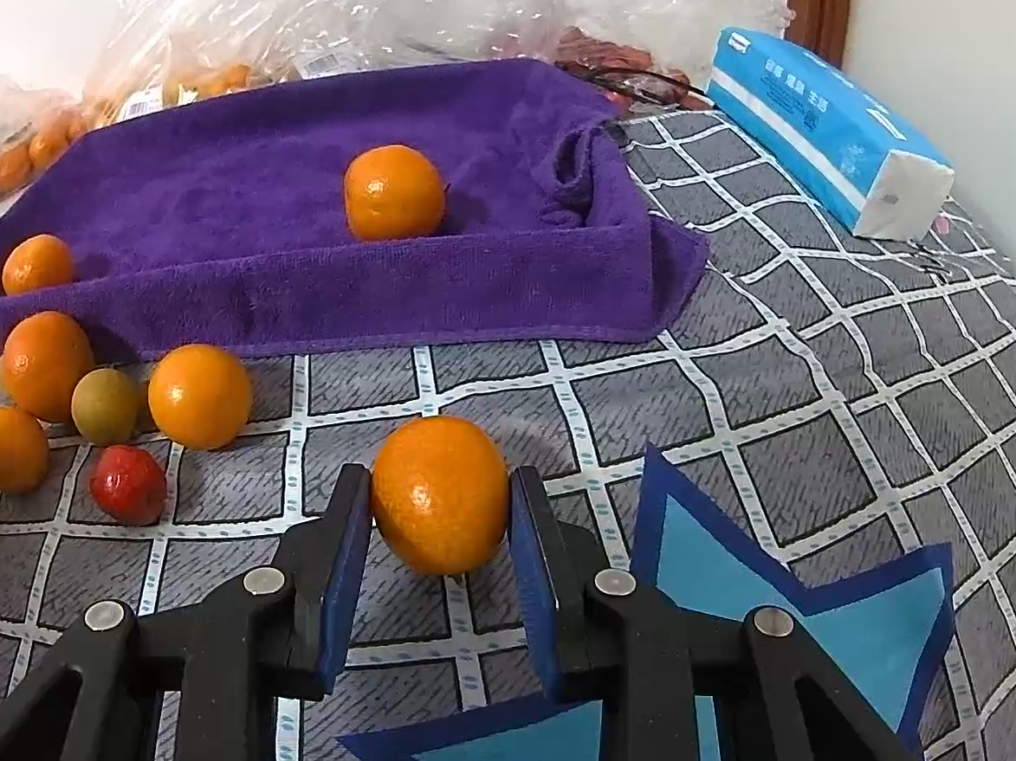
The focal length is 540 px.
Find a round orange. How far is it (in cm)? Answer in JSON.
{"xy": [441, 496], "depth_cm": 10.2}
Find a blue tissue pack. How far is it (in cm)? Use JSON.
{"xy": [860, 160], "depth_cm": 18.6}
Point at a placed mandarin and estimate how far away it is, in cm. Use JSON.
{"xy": [8, 437], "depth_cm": 13.5}
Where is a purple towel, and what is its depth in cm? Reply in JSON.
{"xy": [201, 222], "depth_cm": 25.0}
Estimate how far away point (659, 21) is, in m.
0.34
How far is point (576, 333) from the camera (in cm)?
17.1
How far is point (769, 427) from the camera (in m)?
0.14
